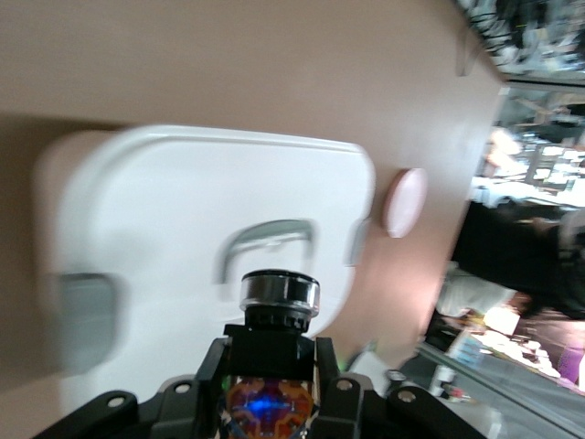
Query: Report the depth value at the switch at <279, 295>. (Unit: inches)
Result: 5.8 inches
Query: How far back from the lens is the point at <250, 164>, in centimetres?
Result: 27.3 centimetres
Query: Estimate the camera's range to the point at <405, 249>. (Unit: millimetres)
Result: 1073 millimetres
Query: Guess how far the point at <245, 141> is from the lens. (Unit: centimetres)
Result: 26.2 centimetres
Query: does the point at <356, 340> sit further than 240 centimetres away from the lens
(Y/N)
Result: N
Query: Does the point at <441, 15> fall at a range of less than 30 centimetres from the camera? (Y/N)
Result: N
